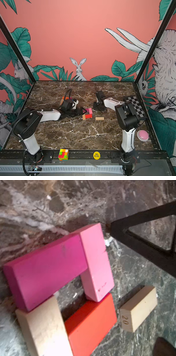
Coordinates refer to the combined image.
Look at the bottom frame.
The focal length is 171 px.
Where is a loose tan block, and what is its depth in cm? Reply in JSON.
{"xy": [138, 307], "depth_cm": 20.2}
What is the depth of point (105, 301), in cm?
15.5
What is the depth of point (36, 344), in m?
0.106
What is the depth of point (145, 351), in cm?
24.3
